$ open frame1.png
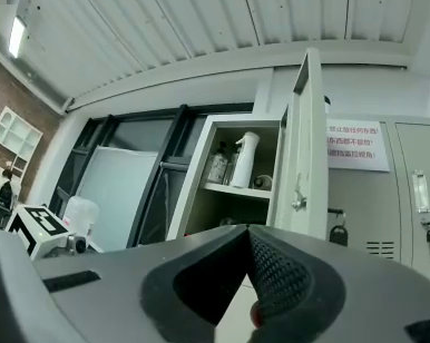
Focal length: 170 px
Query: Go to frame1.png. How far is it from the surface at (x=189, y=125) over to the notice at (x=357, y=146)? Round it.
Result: It's about 1.8 meters.
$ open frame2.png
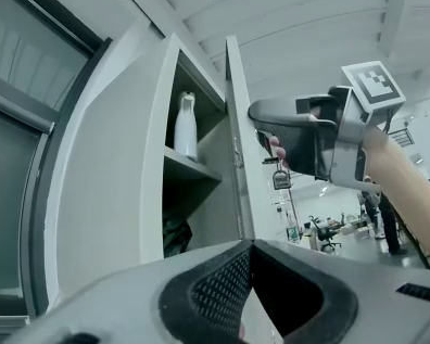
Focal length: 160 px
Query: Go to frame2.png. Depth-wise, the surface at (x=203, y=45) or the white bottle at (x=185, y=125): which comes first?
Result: It looks like the white bottle at (x=185, y=125) is nearer.
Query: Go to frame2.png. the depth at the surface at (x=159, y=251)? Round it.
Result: About 0.2 meters from the camera.
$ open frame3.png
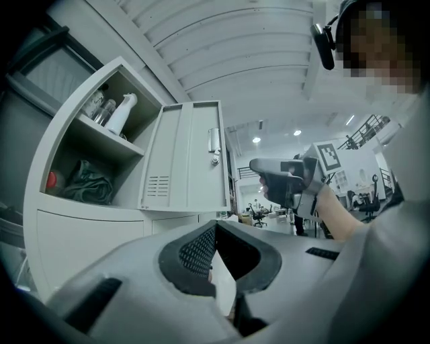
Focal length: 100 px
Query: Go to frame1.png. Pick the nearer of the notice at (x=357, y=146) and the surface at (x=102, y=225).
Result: Going with the notice at (x=357, y=146).
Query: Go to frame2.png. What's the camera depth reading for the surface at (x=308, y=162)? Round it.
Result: 0.2 meters.
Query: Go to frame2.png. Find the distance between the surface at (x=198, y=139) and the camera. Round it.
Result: Estimated at 0.6 meters.
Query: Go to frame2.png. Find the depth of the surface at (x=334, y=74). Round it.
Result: Around 1.3 meters.
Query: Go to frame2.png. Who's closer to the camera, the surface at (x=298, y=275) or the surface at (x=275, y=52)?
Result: the surface at (x=298, y=275)
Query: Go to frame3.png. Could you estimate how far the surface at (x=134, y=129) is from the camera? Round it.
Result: It's 0.5 meters away.
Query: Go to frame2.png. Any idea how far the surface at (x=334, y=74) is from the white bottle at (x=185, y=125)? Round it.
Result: Just about 2.0 meters.
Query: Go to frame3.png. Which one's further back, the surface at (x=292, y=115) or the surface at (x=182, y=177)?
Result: The surface at (x=292, y=115) is further away.
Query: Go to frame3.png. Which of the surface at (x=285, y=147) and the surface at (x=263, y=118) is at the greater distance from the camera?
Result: the surface at (x=285, y=147)
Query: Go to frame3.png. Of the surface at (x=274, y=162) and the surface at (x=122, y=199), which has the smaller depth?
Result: I'd say the surface at (x=274, y=162).
